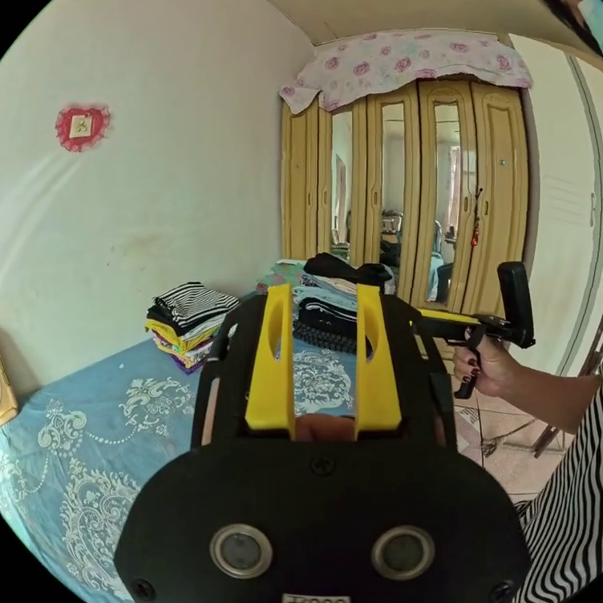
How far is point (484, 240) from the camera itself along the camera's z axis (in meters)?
1.352

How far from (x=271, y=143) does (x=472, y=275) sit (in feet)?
7.076

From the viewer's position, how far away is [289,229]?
221.6cm

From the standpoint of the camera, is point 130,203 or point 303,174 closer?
point 130,203

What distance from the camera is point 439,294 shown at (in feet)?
5.851

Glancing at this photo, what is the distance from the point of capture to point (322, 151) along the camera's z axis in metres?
1.701

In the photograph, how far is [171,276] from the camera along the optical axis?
4.678ft

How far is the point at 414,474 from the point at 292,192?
2260 millimetres

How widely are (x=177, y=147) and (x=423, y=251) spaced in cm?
200.6

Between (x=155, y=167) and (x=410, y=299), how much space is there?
7.230ft

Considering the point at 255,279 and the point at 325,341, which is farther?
the point at 255,279

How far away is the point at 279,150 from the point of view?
6.325ft

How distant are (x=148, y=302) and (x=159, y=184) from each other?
2.475 ft

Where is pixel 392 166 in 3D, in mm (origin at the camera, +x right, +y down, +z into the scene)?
(724, -1107, 1540)

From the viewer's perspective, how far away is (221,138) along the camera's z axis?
55.13 inches

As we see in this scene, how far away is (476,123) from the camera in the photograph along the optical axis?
102.5 centimetres

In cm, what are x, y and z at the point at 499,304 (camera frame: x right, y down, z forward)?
(167.6, 3.7, 144.2)

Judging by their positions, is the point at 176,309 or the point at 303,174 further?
the point at 303,174

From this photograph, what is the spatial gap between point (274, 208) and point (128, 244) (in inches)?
56.14

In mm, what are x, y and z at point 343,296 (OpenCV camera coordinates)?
(228, -28, 1209)

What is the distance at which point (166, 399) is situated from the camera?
883mm
